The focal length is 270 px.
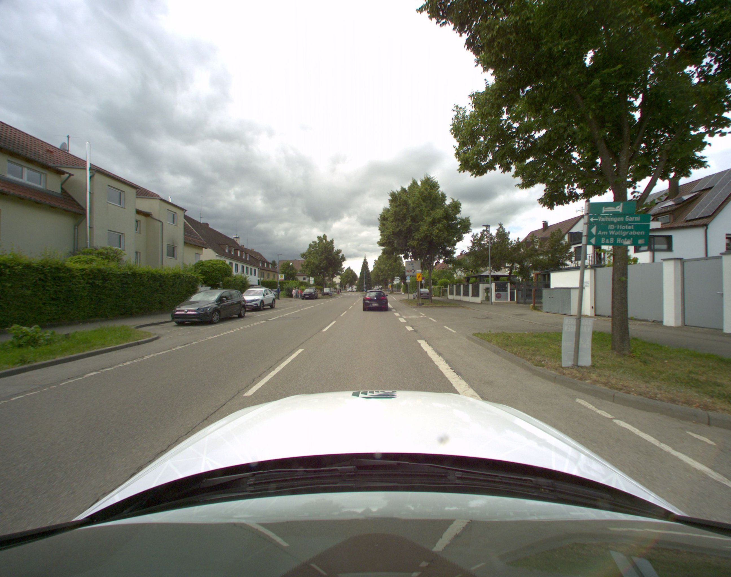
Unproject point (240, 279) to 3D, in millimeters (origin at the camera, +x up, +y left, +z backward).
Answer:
(650, 12320, -25844)

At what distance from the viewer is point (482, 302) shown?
22.9m

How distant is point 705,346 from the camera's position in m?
6.14

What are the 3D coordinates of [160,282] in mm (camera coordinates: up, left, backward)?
(274, 12238, -15964)

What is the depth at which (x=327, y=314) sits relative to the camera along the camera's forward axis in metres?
16.3

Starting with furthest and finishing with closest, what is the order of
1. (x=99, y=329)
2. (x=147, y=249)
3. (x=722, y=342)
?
(x=147, y=249) → (x=99, y=329) → (x=722, y=342)

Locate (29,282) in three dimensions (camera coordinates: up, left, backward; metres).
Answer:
(0.14, 11.96, -9.58)

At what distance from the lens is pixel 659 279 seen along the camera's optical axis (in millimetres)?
9647

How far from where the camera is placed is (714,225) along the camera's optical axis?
822 inches

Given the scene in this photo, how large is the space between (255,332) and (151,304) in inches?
382

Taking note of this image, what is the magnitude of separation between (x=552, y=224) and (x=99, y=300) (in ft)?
172

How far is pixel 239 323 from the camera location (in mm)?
12515

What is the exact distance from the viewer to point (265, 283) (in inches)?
2357

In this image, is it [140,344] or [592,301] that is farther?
[592,301]

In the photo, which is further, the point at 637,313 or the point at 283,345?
the point at 637,313

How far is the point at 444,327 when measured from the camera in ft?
33.6

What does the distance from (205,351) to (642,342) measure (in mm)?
10537

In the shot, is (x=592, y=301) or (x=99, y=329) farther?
(x=592, y=301)

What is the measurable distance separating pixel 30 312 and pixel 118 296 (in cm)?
349

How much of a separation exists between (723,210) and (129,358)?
36.3 m

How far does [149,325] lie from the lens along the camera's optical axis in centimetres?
1197

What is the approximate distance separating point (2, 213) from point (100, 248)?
3.95 meters

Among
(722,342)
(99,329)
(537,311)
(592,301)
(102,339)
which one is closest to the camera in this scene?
(722,342)
